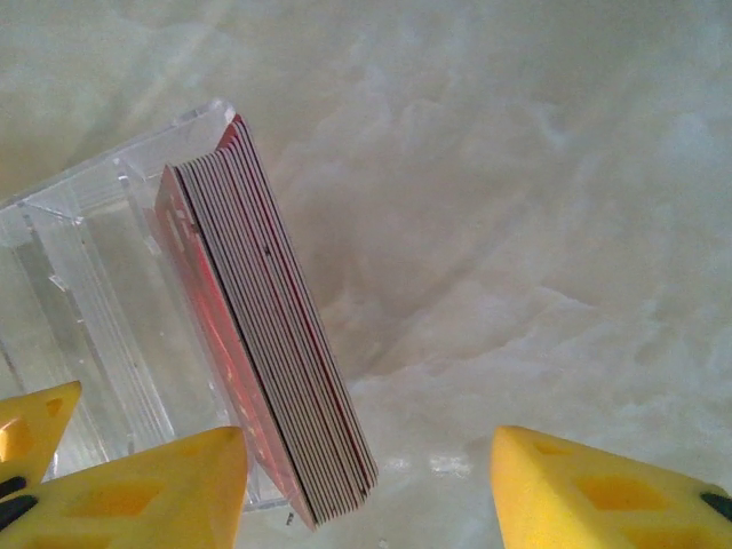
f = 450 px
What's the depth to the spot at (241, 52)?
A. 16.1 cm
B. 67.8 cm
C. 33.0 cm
A.
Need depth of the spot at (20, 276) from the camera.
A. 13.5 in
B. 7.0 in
B.
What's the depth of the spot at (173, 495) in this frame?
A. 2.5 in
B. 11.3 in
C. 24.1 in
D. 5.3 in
A.
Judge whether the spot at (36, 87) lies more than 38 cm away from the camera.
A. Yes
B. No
B.
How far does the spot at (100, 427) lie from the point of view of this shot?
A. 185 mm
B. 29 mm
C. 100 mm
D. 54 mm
A.
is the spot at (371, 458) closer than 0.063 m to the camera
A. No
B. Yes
A.
